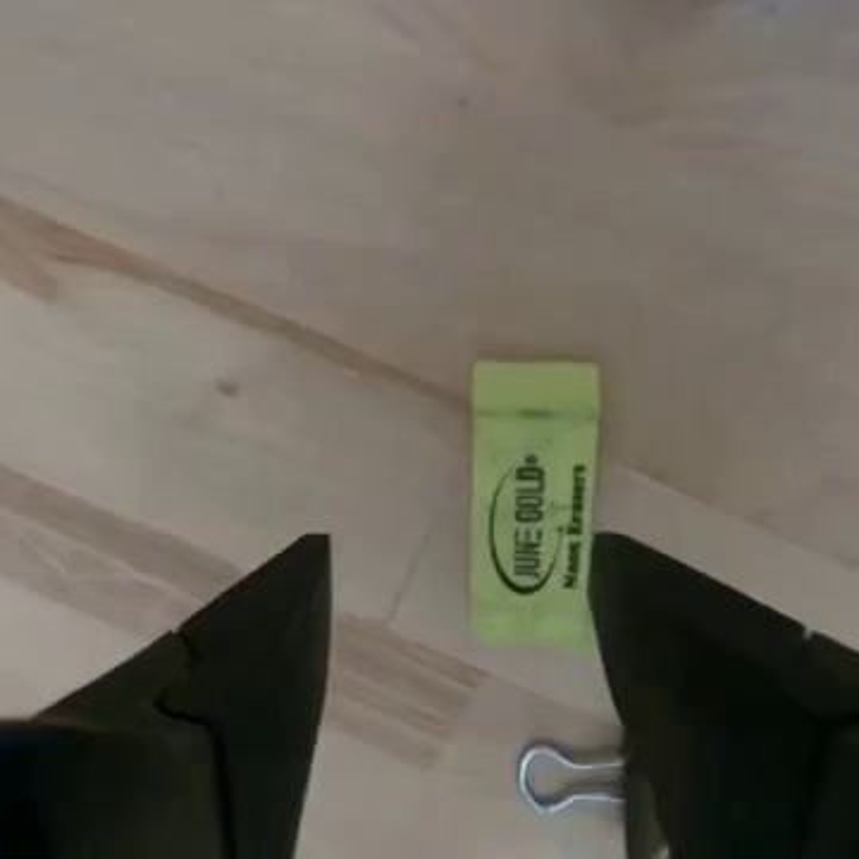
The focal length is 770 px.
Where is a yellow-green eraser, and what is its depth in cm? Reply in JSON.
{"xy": [538, 497], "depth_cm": 12.9}
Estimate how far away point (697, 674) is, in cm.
7.4
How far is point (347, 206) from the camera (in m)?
0.12
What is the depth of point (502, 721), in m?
0.15
